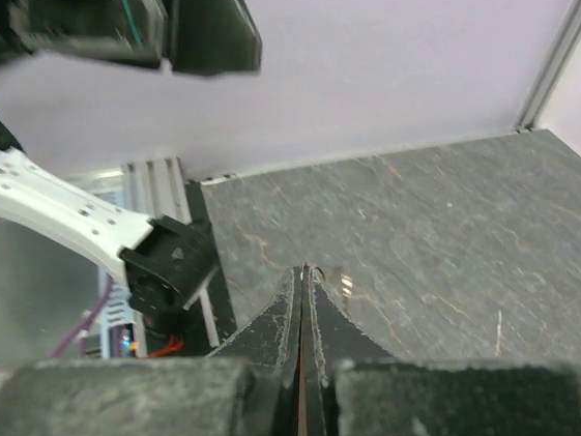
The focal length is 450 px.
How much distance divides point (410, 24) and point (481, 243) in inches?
14.37

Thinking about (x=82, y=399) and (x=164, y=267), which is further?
(x=164, y=267)

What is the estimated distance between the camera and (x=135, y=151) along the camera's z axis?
2.398 feet

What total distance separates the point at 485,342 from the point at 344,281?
0.191 meters

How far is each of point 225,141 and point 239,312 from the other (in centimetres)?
32.5

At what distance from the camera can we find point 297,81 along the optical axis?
2.371ft

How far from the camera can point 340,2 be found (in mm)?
652

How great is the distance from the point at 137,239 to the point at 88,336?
0.540 feet

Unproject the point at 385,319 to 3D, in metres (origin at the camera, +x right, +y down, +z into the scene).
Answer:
(0.120, 0.128, 0.557)

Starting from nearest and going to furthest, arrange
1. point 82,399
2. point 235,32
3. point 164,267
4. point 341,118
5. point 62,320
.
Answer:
point 82,399 < point 235,32 < point 164,267 < point 62,320 < point 341,118

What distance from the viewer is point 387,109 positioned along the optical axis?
817 mm

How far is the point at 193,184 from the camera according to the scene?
2.371ft

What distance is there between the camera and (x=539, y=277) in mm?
617

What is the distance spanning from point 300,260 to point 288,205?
0.361 feet

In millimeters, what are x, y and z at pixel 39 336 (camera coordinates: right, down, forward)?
(-288, 136, 519)

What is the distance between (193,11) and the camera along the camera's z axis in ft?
0.645

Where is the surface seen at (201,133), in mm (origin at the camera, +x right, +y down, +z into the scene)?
(-145, -139, 741)

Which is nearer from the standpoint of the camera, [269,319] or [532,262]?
[269,319]

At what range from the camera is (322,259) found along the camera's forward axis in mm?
622

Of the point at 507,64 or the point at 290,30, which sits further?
the point at 507,64

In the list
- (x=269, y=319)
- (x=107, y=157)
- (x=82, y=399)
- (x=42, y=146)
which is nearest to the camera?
(x=82, y=399)

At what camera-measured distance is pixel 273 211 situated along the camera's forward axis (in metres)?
0.684

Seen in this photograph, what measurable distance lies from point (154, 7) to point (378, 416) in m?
0.146
